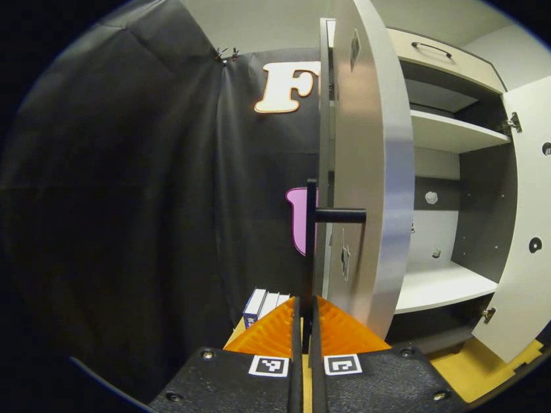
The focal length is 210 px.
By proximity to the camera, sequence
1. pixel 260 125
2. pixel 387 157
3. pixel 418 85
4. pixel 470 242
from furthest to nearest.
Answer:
pixel 260 125 → pixel 470 242 → pixel 418 85 → pixel 387 157

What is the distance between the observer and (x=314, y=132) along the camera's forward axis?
673 millimetres

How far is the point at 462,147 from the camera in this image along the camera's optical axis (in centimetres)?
39.4

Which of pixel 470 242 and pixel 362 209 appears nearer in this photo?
pixel 362 209

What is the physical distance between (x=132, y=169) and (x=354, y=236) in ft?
1.54

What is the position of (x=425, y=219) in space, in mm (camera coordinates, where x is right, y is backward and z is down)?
(446, -513, 45)

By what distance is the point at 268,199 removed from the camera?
720mm

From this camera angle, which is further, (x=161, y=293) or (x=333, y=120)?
(x=161, y=293)

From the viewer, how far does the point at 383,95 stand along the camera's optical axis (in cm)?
7.8

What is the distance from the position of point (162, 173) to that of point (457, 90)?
0.81m

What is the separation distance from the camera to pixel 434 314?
419 mm

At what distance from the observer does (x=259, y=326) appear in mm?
98

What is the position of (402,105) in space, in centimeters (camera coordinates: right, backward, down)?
(5.9, -7.6, -5.6)

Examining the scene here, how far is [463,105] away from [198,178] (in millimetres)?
890

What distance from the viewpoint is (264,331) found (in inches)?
3.62

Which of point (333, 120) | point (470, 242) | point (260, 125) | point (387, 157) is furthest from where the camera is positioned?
point (260, 125)

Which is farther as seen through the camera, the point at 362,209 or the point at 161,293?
the point at 161,293

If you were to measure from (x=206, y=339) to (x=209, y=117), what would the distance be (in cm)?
91.5

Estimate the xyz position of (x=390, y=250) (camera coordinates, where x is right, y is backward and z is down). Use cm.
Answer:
(5.4, -8.7, 2.4)

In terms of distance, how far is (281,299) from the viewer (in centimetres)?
52.9

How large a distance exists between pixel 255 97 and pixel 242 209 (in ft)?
1.59

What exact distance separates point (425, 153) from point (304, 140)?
405mm

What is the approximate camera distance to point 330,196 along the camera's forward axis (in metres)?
0.30
